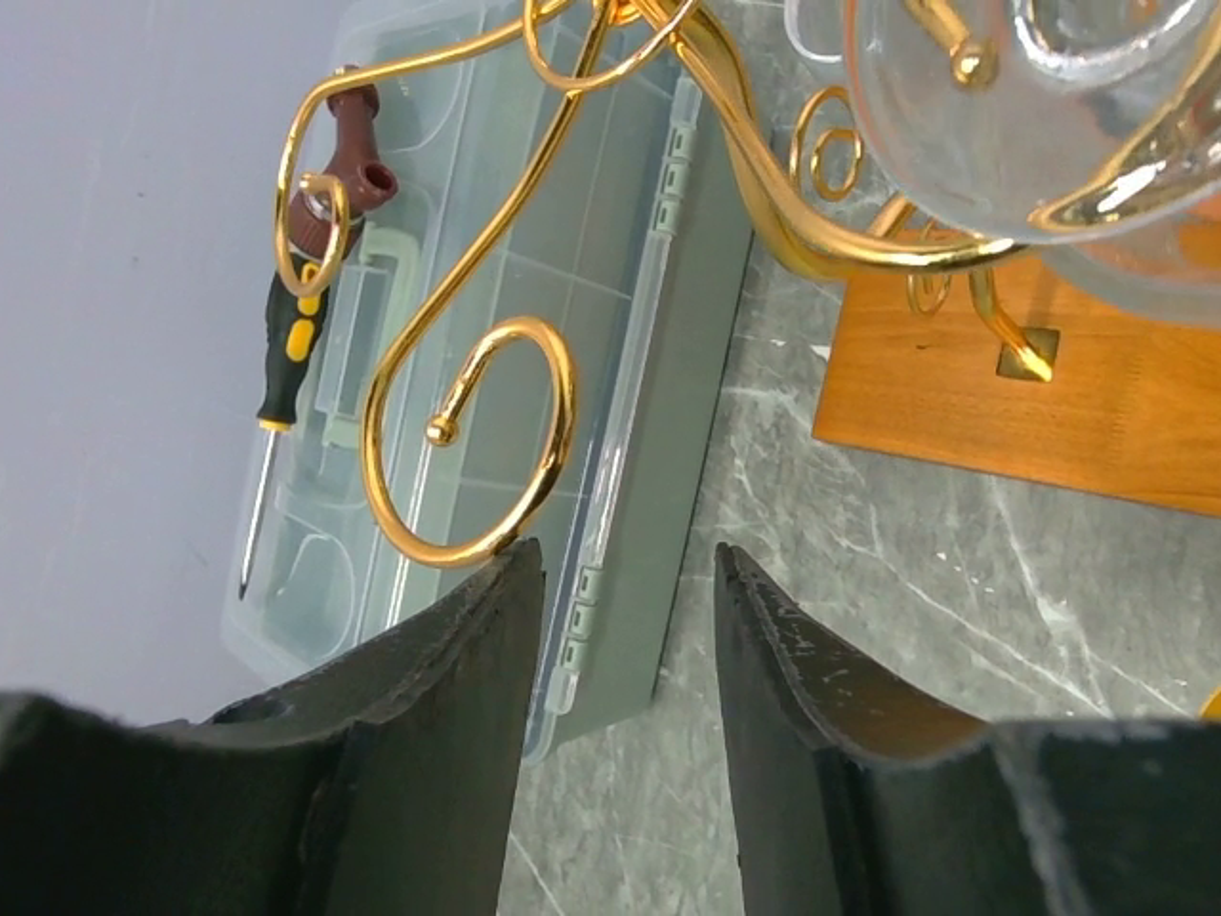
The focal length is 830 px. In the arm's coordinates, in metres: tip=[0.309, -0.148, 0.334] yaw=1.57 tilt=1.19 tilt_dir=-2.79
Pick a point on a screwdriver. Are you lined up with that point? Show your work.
Screwdriver: at (292, 313)
Going straight down, the gripper lands at: (1092, 592)
Gap right in the image ≈ -0.335 m
Gap up in the image ≈ 0.149 m
Image right, in the arm's axes = (cos(yaw), sin(yaw)) = (cos(1.57), sin(1.57)) = (0.001, 1.000)
Image up, in the arm's axes = (-sin(yaw), cos(yaw)) = (-1.000, 0.001)
Move = gap right × image right + gap up × image up = -0.335 × (0.001, 1.000) + 0.149 × (-1.000, 0.001) = (-0.149, -0.335) m
Goal = tip + move = (0.309, -0.148) + (-0.149, -0.335) = (0.160, -0.483) m
Length of the move = √((-0.149)² + (-0.335)²) = 0.367 m
Lined up (within 0.02 m)? 0.367 ≥ 0.02, so no
